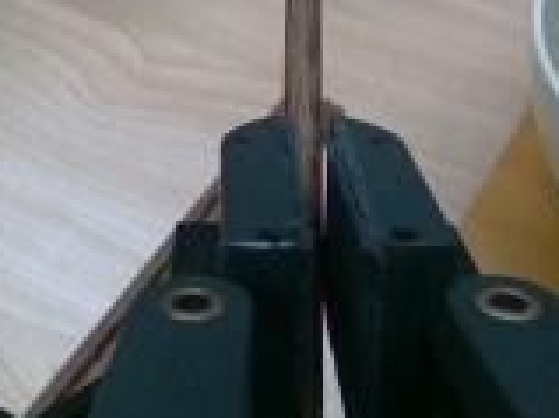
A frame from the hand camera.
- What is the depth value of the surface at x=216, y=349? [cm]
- Roughly 6.5 cm.
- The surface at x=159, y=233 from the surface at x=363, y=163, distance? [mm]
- Roughly 169 mm.
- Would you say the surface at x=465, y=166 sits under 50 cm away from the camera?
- Yes.
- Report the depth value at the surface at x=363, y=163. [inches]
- Roughly 3.6 in.
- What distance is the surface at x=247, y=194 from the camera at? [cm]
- Roughly 8.5 cm.
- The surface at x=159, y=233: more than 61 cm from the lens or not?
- No.
